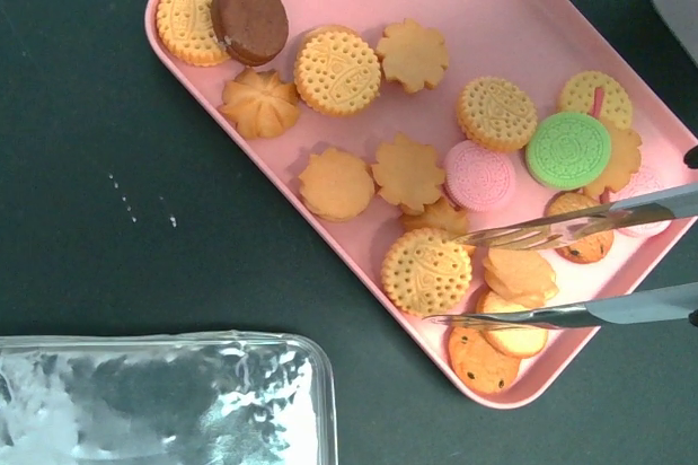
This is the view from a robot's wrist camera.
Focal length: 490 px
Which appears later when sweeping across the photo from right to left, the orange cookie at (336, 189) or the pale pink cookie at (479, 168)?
the orange cookie
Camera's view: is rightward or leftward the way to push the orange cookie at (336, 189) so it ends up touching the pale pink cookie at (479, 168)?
rightward
